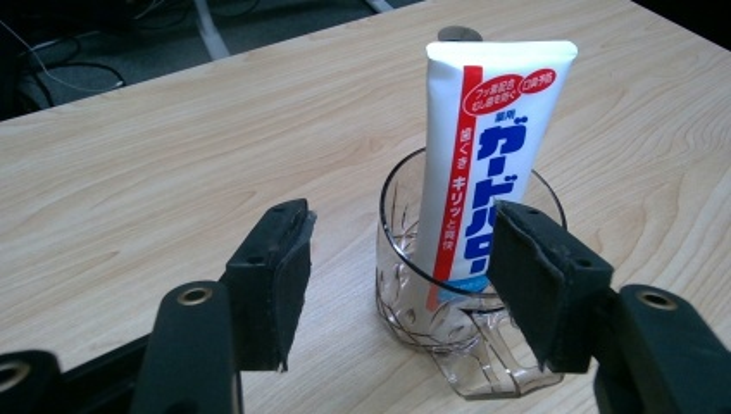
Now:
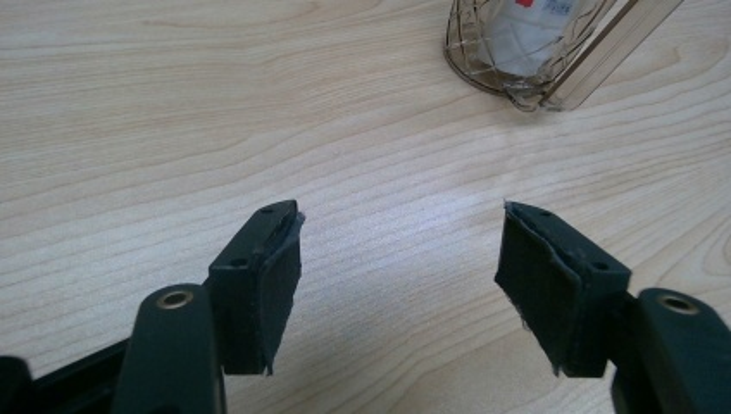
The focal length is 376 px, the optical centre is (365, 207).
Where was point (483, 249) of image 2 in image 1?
out of view
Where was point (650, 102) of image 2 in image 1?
hidden
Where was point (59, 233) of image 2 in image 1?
out of view
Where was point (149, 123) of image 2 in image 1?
out of view
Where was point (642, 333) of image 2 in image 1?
on the gripper
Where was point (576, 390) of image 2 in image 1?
out of view
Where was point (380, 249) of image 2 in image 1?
out of view
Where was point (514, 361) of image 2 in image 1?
out of view
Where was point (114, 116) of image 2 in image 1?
out of view
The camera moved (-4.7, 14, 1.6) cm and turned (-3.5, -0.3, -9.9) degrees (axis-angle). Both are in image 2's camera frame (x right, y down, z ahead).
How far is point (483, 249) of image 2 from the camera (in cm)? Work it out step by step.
Same point in image 1: out of view, so can't triangulate
Depth ≈ 15.8 cm
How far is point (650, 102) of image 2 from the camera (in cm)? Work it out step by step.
Same point in image 1: hidden, so can't triangulate
Depth ≈ 22.2 cm
